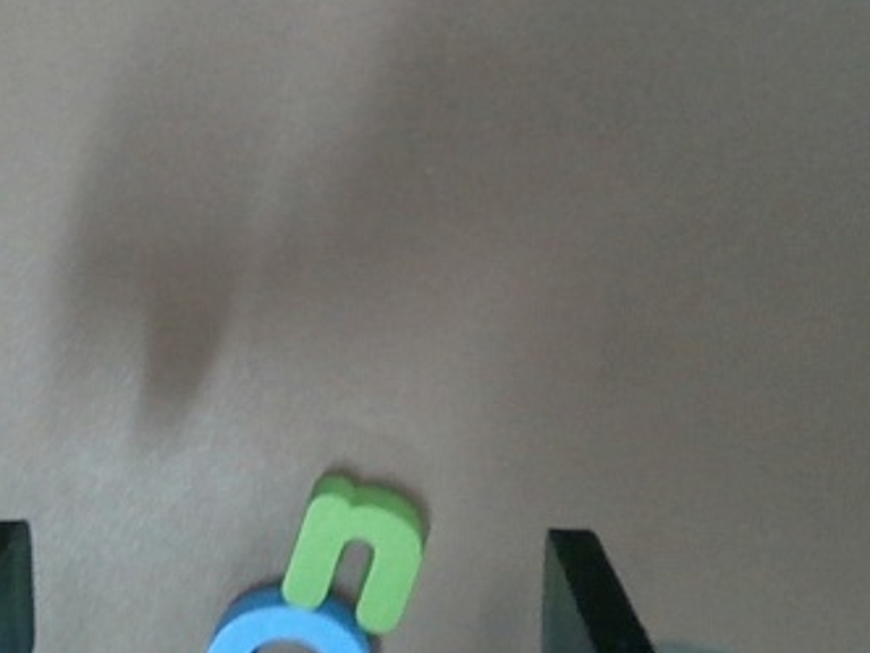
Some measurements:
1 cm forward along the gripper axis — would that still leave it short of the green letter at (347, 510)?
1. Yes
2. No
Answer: 1
